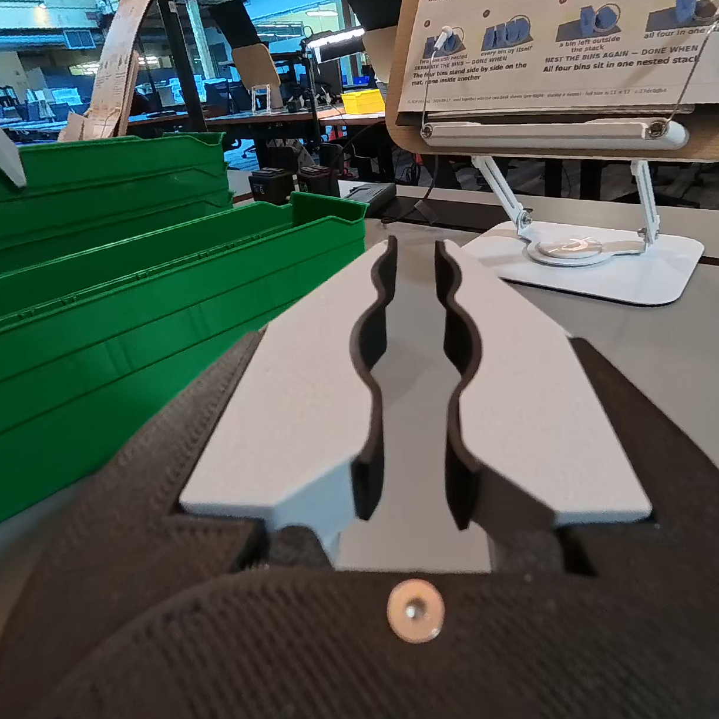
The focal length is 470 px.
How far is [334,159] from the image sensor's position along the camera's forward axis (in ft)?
2.470

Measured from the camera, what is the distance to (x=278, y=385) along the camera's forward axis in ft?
0.284

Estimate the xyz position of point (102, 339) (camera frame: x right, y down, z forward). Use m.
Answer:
(-0.133, -0.015, 0.270)

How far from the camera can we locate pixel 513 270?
0.436 meters

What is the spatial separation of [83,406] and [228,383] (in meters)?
0.230

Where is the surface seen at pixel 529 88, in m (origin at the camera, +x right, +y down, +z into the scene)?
(0.133, -0.213, 0.328)

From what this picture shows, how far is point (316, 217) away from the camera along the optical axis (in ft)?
1.320

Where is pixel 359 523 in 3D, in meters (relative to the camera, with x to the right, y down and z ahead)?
(0.002, 0.074, 0.242)

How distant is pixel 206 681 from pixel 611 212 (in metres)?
0.631

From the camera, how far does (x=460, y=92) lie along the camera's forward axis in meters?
0.370

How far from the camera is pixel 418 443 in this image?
278 millimetres

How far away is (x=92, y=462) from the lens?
301 mm

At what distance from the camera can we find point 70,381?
270mm

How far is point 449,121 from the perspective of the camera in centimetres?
38.0
